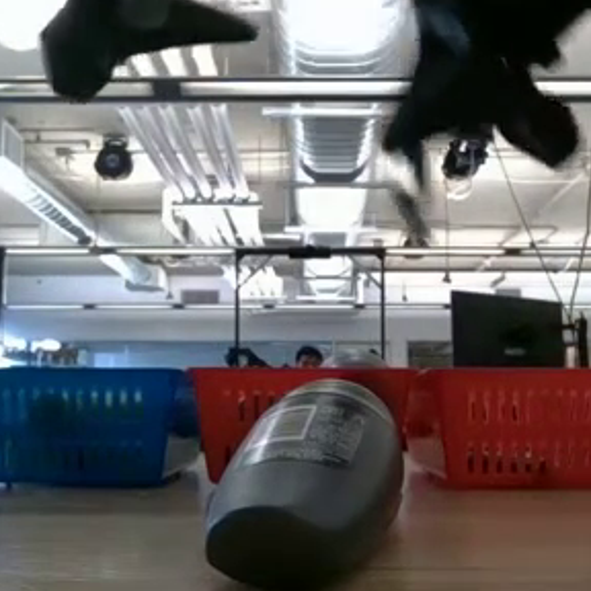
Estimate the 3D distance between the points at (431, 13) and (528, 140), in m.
0.121
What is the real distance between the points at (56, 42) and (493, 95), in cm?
24.5
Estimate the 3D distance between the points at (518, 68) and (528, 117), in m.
0.047
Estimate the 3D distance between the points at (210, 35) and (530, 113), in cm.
20.1
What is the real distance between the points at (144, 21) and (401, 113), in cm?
14.9
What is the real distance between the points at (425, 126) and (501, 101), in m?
0.044
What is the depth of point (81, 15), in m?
0.357
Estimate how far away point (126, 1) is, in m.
0.368
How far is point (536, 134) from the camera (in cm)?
43.4
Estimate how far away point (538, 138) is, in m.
0.437
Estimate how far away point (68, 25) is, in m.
0.373
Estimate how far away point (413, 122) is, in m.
0.381
